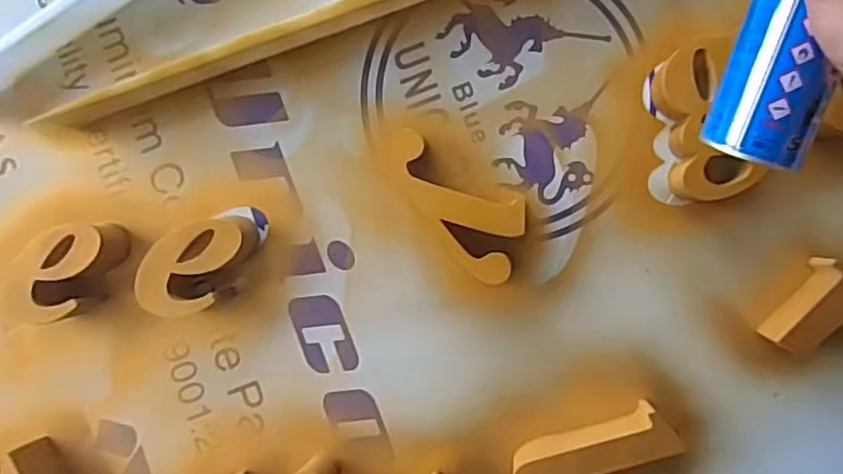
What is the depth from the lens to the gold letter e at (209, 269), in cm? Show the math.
Edges: (133, 287), (268, 232)
Physical span across the line of sight ≈ 11.7 cm
Span in pixels = √((268 - 133)² + (287 - 232)²) = 146 px
Focal length ≈ 650 px
Depth = focal length · physical span / span in pixels = 650 · 11.7 / 146 = 52.1 cm
